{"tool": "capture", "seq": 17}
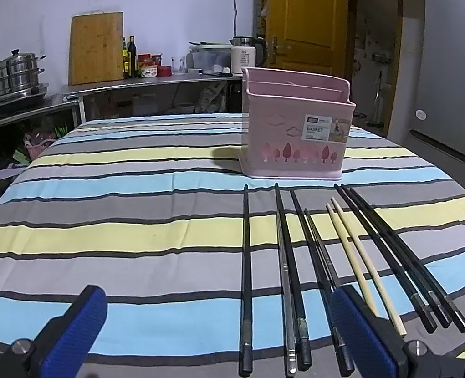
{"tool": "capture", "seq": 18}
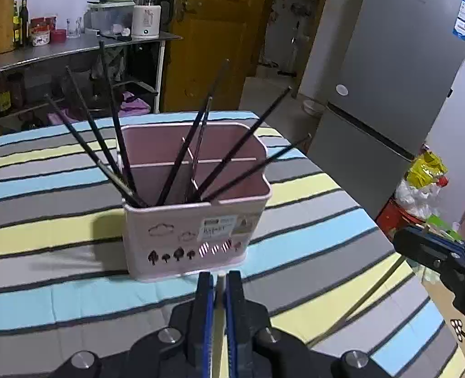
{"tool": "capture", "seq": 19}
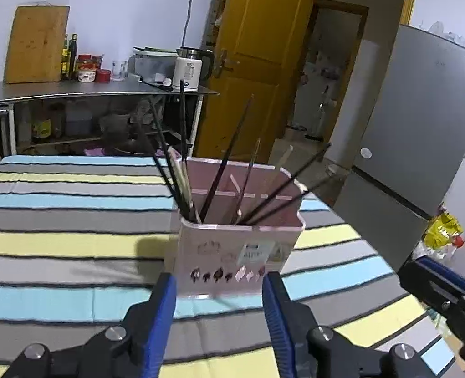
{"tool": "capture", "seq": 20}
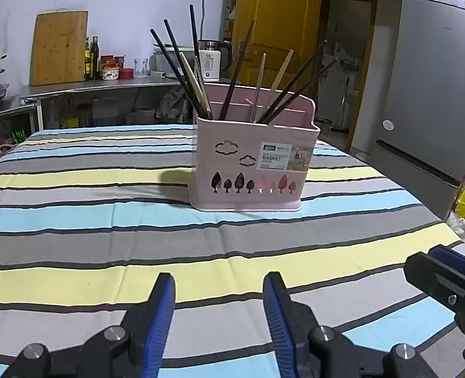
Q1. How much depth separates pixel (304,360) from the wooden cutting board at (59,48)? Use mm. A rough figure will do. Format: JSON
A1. {"answer_mm": 1132}

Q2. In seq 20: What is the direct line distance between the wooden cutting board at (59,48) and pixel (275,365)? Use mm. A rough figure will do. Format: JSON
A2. {"answer_mm": 1701}

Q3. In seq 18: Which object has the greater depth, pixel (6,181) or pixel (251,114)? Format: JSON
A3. {"answer": "pixel (251,114)"}

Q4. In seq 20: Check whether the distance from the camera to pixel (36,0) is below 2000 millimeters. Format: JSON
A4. {"answer": true}

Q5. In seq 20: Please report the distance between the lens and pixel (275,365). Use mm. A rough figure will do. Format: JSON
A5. {"answer_mm": 168}

